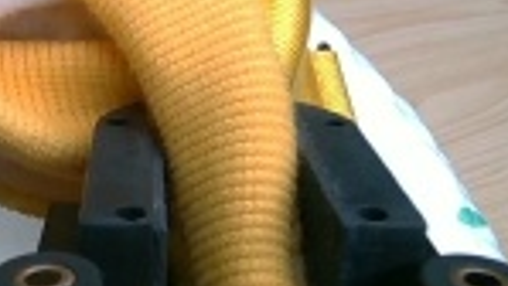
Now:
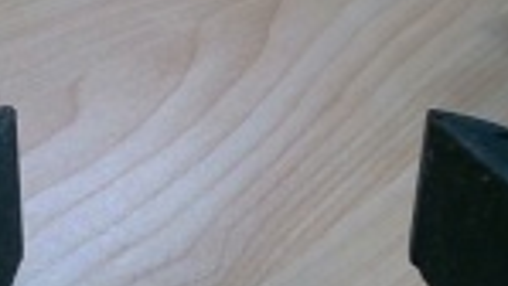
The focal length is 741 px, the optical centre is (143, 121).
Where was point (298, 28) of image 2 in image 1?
out of view
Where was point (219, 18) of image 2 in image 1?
out of view
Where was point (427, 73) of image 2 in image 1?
out of view
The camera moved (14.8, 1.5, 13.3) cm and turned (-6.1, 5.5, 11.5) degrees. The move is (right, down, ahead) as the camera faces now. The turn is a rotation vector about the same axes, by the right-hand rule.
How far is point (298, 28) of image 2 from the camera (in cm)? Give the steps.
Match in image 1: out of view, so can't triangulate
Estimated depth: about 27.2 cm
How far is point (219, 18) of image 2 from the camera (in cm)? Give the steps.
Match in image 1: out of view, so can't triangulate
Estimated depth: about 26.6 cm
